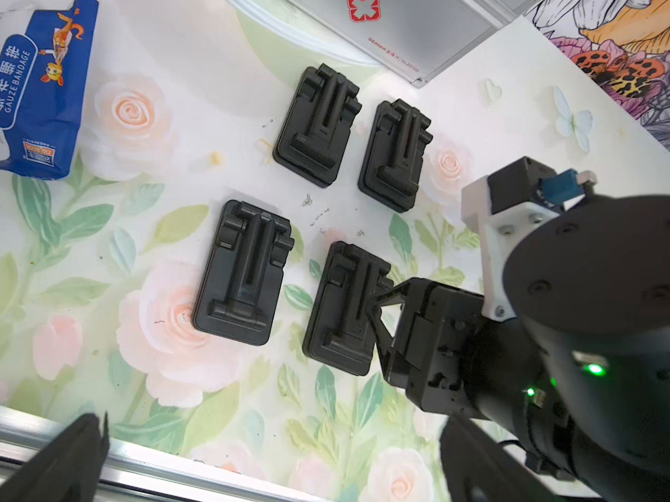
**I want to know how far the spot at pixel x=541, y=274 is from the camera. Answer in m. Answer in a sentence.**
The range from the camera to the spot at pixel x=541, y=274 is 0.131 metres.

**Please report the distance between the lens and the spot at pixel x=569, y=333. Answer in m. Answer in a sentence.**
The depth at the spot at pixel x=569, y=333 is 0.116 metres.

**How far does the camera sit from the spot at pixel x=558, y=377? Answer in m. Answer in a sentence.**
Seen from the camera, the spot at pixel x=558, y=377 lies at a depth of 0.135 metres.

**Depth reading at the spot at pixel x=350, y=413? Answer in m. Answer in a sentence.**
The distance between the lens and the spot at pixel x=350, y=413 is 0.364 metres.

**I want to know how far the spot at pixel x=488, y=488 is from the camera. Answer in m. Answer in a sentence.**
The z-distance from the camera to the spot at pixel x=488, y=488 is 0.091 metres.

